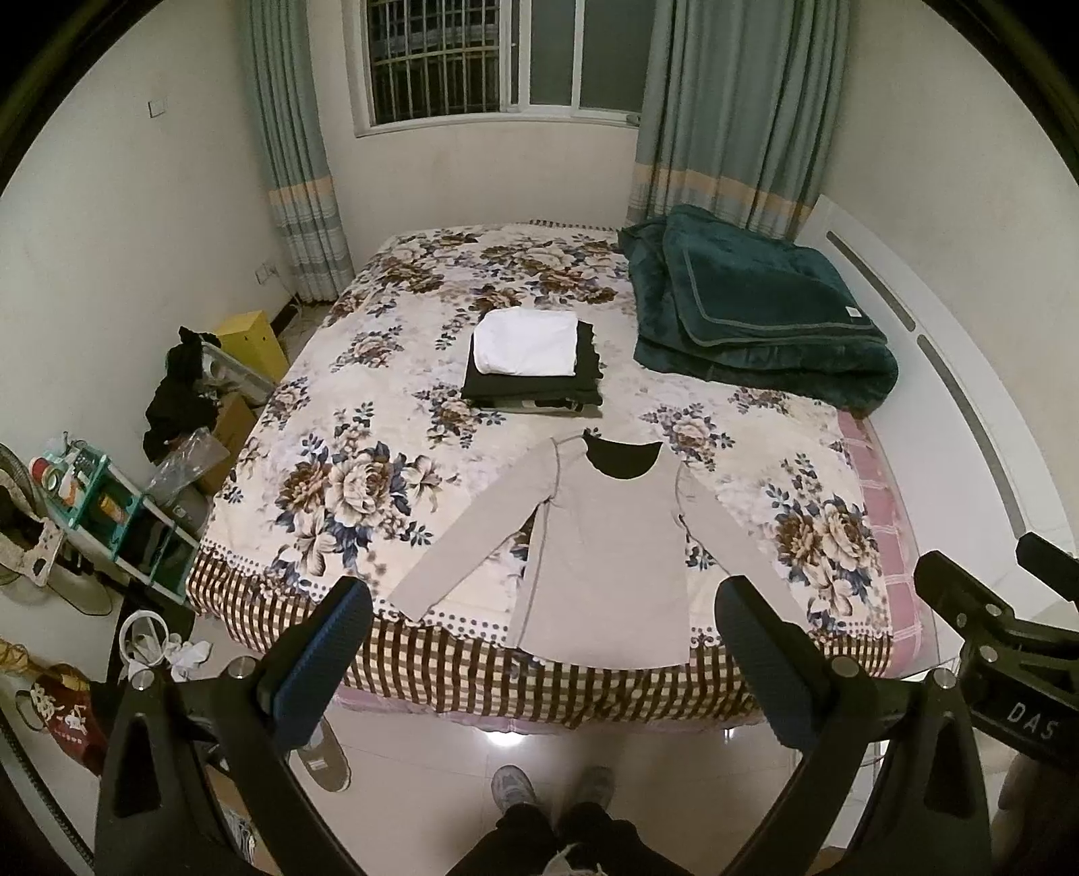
<question>Camera directions only: what left/right, up/down and forward/back move takes the white garment at [518, 341] to the small off-white garment at [601, 597]?</question>
<answer>6.3 inches right / 20.4 inches down / 6.5 inches back</answer>
<question>What vertical direction in the picture is the small off-white garment at [601, 597] from the black garment at [485, 391], up or down?</question>
<answer>Down</answer>
<question>In the robot's view, is the white garment at [518, 341] narrower than 13 inches?</question>
<answer>Yes</answer>
